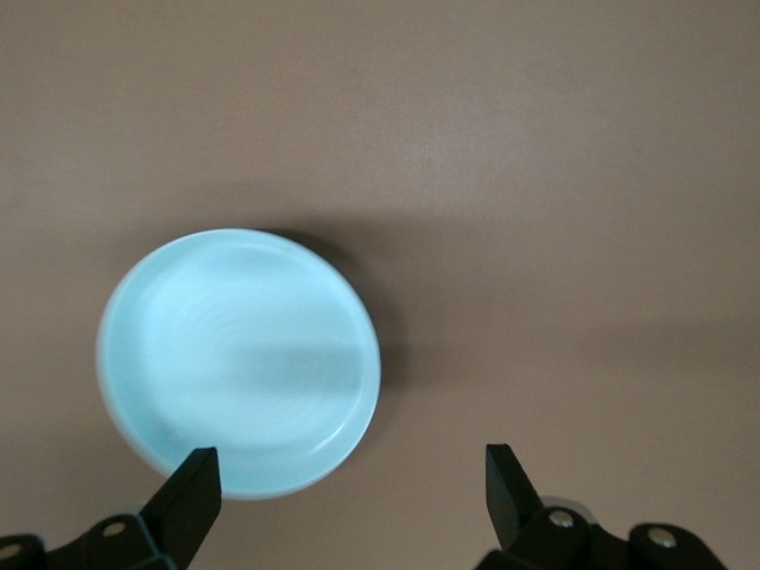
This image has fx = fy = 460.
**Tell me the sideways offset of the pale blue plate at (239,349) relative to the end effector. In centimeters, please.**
From here, 8.5 centimeters to the left.

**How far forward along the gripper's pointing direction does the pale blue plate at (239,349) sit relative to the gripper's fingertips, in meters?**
0.148 meters more.

